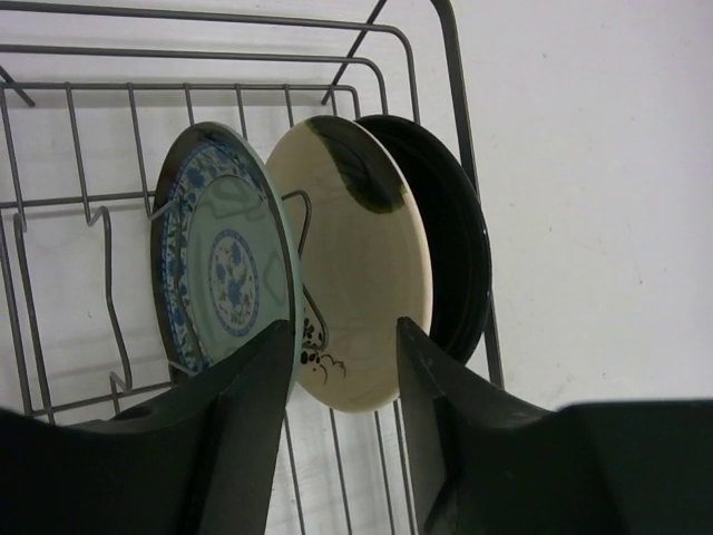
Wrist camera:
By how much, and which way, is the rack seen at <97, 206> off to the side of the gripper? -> Left: 151 millimetres.
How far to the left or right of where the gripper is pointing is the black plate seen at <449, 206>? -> Right: 45 millimetres.
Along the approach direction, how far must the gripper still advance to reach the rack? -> 117 millimetres.
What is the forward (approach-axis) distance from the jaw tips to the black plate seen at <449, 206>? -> 65 millimetres.
